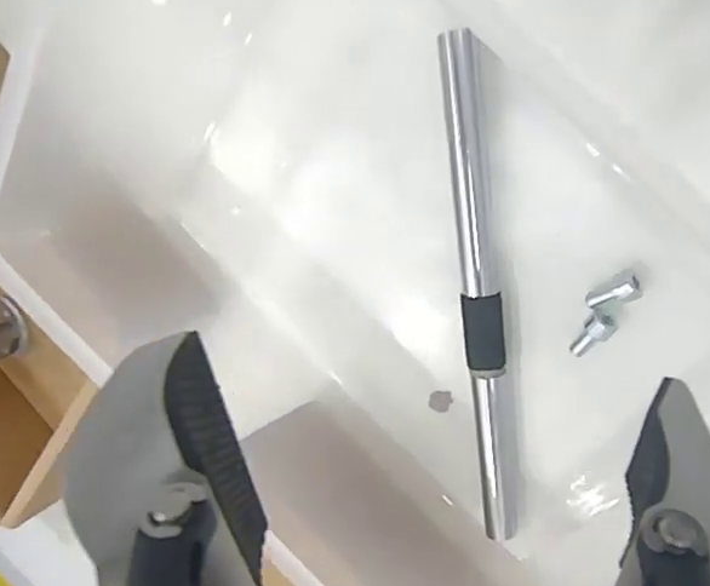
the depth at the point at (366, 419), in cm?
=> Around 29.6 centimetres.
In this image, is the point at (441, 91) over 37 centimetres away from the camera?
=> No.
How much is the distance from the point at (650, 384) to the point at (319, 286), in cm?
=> That's roughly 15.9 centimetres.
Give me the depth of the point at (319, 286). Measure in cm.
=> Maybe 29.3 centimetres.
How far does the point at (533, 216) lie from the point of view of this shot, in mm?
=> Roughly 242 millimetres from the viewpoint.
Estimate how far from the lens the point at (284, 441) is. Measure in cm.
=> Looks like 26.7 centimetres.
